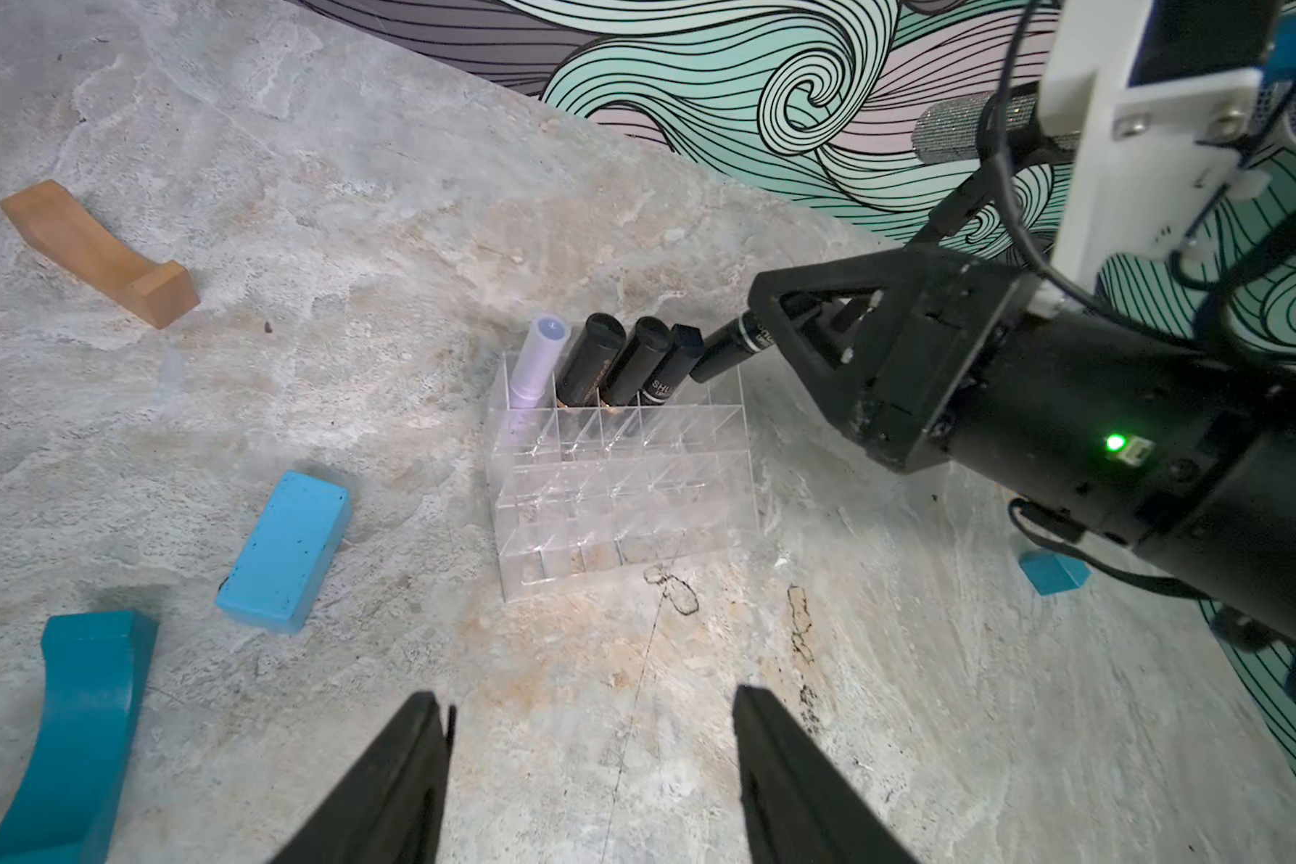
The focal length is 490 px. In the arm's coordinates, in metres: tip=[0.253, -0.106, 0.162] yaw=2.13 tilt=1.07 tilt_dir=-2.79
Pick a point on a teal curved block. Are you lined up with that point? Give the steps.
Teal curved block: at (60, 817)
Spot straight below the gripper: (468, 744)
Error right in the picture: about -0.130 m
Error up in the picture: about -0.020 m
Picture right, in the arm's axes = (cos(yaw), sin(yaw)) = (cos(2.13), sin(2.13)) = (-0.531, 0.848)
Picture up, in the arm's axes = (-sin(yaw), cos(yaw)) = (-0.848, -0.531)
Move = error right * picture right + error up * picture up = -0.130 * (-0.531, 0.848) + (-0.020) * (-0.848, -0.531) = (0.086, -0.100) m
Target = tip + move = (0.253, -0.106) + (0.086, -0.100) = (0.339, -0.206) m
Distance to move = sqrt(0.086^2 + (-0.100)^2) = 0.132 m
Lined up (within 0.02 m)? 0.132 >= 0.02, so no
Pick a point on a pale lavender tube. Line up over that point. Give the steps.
Pale lavender tube: at (529, 381)
Spot straight below the gripper: (468, 744)
Error right in the picture: about -0.001 m
Error up in the picture: about 0.135 m
Picture right, in the arm's axes = (cos(yaw), sin(yaw)) = (cos(2.13), sin(2.13)) = (-0.531, 0.848)
Picture up, in the arm's axes = (-sin(yaw), cos(yaw)) = (-0.848, -0.531)
Move = error right * picture right + error up * picture up = -0.001 * (-0.531, 0.848) + 0.135 * (-0.848, -0.531) = (-0.114, -0.073) m
Target = tip + move = (0.253, -0.106) + (-0.114, -0.073) = (0.139, -0.179) m
Distance to move = sqrt((-0.114)^2 + (-0.073)^2) = 0.135 m
Lined up to begin with (within 0.02 m)? 0.135 >= 0.02, so no
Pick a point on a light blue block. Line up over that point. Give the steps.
Light blue block: at (268, 593)
Spot straight below the gripper: (468, 744)
Error right in the picture: about -0.089 m
Error up in the picture: about 0.046 m
Picture right, in the arm's axes = (cos(yaw), sin(yaw)) = (cos(2.13), sin(2.13)) = (-0.531, 0.848)
Picture up, in the arm's axes = (-sin(yaw), cos(yaw)) = (-0.848, -0.531)
Move = error right * picture right + error up * picture up = -0.089 * (-0.531, 0.848) + 0.046 * (-0.848, -0.531) = (0.008, -0.100) m
Target = tip + move = (0.253, -0.106) + (0.008, -0.100) = (0.261, -0.206) m
Distance to move = sqrt(0.008^2 + (-0.100)^2) = 0.100 m
Lined up to begin with (within 0.02 m)? 0.100 >= 0.02, so no
